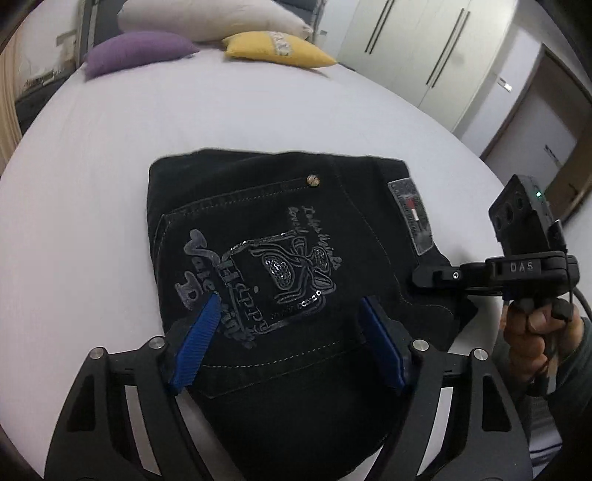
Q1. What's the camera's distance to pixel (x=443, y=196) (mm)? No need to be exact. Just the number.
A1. 399

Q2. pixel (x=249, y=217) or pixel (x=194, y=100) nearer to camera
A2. pixel (x=249, y=217)

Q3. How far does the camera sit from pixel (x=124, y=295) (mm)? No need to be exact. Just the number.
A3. 130

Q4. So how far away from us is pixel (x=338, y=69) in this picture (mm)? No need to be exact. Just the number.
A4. 1140

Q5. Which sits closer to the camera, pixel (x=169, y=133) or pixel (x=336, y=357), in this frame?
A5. pixel (x=336, y=357)

